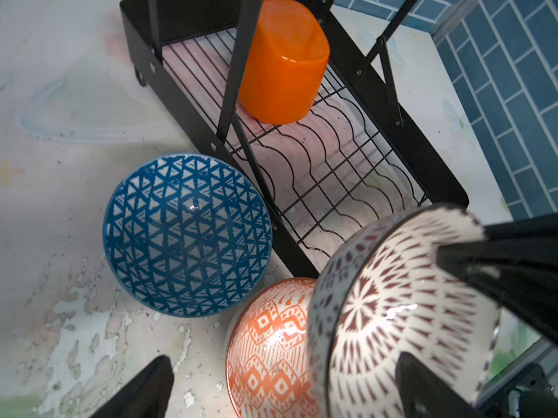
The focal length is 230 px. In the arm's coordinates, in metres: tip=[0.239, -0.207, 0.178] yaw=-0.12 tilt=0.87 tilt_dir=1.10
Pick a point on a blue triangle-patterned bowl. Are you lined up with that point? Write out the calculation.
Blue triangle-patterned bowl: at (189, 224)
Where the gripper would land if it went straight down: (215, 335)
Gap right in the image ≈ -0.039 m
Gap up in the image ≈ 0.093 m
Image right, in the arm's axes = (cos(yaw), sin(yaw)) = (cos(-0.12), sin(-0.12)) = (0.993, -0.120)
Image up, in the arm's axes = (-sin(yaw), cos(yaw)) = (0.120, 0.993)
Move = gap right × image right + gap up × image up = -0.039 × (0.993, -0.120) + 0.093 × (0.120, 0.993) = (-0.028, 0.097) m
Target = tip + move = (0.239, -0.207) + (-0.028, 0.097) = (0.211, -0.110) m
Length of the move = √((-0.028)² + 0.097²) = 0.101 m
Lined up (within 0.02 m)? 0.101 ≥ 0.02, so no
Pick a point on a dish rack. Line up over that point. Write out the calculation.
Dish rack: at (349, 166)
Where the gripper would land if it went straight down: (215, 335)
Gap right in the image ≈ 0.181 m
Gap up in the image ≈ 0.221 m
Image right, in the arm's axes = (cos(yaw), sin(yaw)) = (cos(-0.12), sin(-0.12)) = (0.993, -0.120)
Image up, in the arm's axes = (-sin(yaw), cos(yaw)) = (0.120, 0.993)
Move = gap right × image right + gap up × image up = 0.181 × (0.993, -0.120) + 0.221 × (0.120, 0.993) = (0.206, 0.198) m
Target = tip + move = (0.239, -0.207) + (0.206, 0.198) = (0.445, -0.009) m
Length of the move = √(0.206² + 0.198²) = 0.286 m
Lined up before moving (within 0.02 m)? 0.286 ≥ 0.02, so no
